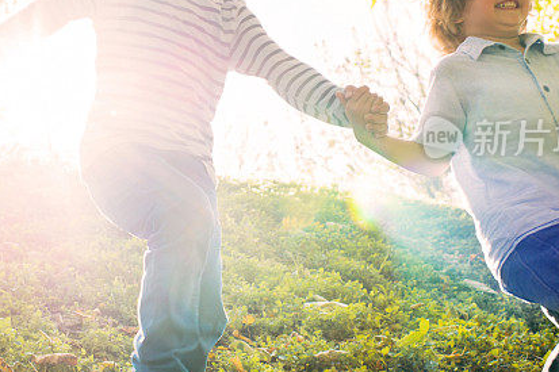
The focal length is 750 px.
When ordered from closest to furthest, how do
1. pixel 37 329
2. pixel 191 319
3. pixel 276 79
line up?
pixel 191 319, pixel 276 79, pixel 37 329

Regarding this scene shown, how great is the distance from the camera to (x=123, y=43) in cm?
297

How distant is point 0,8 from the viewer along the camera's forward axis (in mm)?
10086

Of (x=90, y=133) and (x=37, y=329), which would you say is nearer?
(x=90, y=133)

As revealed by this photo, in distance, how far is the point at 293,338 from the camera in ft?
16.8

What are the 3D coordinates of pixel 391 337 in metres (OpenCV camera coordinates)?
(0.76, 1.04, 5.39)

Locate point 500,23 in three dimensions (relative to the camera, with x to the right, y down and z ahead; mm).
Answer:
(947, -708, 3358)

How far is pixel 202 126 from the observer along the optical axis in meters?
3.08

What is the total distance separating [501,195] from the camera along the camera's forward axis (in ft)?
9.69

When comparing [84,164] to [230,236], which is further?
[230,236]

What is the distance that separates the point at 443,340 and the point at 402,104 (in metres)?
13.6

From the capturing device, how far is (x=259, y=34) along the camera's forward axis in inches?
133

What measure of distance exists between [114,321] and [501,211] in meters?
3.15

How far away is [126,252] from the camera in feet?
21.8

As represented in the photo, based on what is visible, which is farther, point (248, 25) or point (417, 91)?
point (417, 91)

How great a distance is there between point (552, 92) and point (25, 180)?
6.59 m

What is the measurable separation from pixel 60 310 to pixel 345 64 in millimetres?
15293

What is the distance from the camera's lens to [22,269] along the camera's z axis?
566 cm

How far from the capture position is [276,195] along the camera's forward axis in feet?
31.0

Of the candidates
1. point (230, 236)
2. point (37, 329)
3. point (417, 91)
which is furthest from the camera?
point (417, 91)

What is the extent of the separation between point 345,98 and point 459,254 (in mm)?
6470

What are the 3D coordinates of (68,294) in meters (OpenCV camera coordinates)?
(-1.57, 0.81, 5.47)

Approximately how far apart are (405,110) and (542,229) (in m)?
16.4
